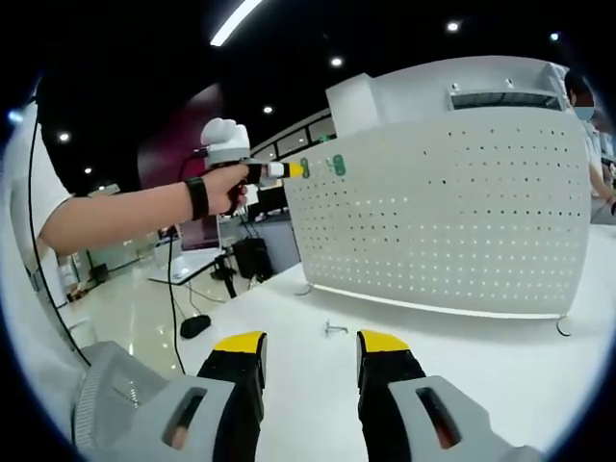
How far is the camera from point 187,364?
1.032 ft

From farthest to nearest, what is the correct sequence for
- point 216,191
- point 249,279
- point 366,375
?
point 249,279
point 216,191
point 366,375

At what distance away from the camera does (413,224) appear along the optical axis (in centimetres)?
33.7

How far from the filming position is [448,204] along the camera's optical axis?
0.28 metres

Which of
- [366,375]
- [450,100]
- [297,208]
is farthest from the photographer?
[450,100]

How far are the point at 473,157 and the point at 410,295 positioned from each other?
11.72 inches

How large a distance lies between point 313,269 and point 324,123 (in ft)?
12.45

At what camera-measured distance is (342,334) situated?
14.36 inches

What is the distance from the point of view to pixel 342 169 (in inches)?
15.87

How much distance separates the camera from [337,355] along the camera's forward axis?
0.31 meters

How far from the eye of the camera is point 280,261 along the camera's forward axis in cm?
266.1

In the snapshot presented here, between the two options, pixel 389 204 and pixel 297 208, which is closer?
pixel 389 204

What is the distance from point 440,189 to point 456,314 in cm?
24.7

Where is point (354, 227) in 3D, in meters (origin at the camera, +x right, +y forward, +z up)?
(0.093, 0.431, 0.023)

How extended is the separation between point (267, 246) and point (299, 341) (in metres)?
2.44

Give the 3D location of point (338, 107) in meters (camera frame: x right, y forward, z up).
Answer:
(0.392, 2.496, 1.898)

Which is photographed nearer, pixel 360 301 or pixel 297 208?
pixel 360 301

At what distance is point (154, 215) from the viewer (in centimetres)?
19.7

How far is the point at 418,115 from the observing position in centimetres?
204.1

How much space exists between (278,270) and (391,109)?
9.089 ft

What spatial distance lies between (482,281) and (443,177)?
200mm

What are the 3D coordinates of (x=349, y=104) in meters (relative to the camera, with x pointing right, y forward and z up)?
(0.538, 2.362, 1.867)

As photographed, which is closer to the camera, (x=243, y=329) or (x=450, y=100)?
(x=243, y=329)
